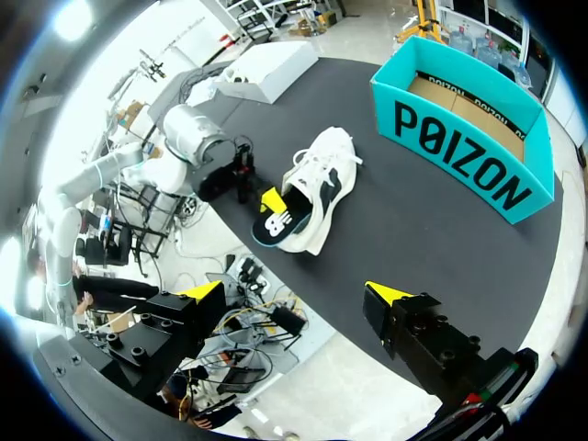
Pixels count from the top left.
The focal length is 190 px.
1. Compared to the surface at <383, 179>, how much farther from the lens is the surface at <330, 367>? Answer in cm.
53.6 cm.
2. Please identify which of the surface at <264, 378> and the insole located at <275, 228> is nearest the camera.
The insole located at <275, 228>.
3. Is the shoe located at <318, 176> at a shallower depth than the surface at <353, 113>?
Yes.
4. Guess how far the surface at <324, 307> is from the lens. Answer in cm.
35.8 cm.
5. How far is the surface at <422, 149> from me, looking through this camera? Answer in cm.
32.7 cm.
